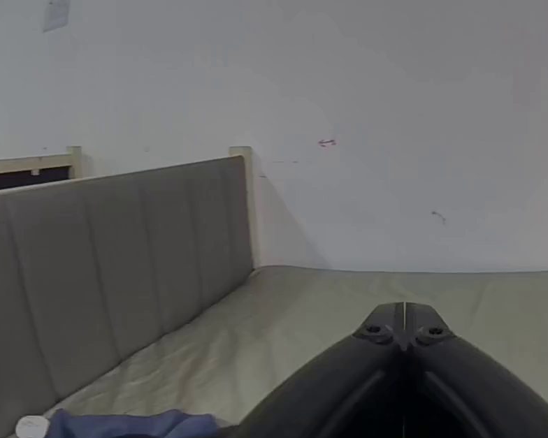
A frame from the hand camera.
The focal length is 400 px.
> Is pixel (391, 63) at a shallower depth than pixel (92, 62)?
yes
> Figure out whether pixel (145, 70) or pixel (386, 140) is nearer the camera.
pixel (386, 140)
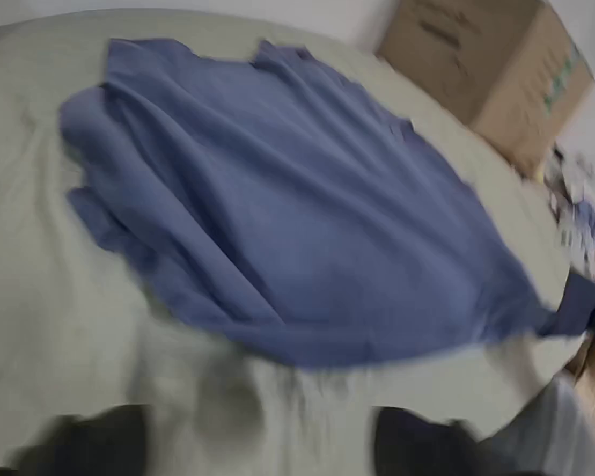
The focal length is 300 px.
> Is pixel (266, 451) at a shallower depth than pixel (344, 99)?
yes
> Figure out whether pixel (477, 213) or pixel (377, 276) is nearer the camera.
pixel (377, 276)
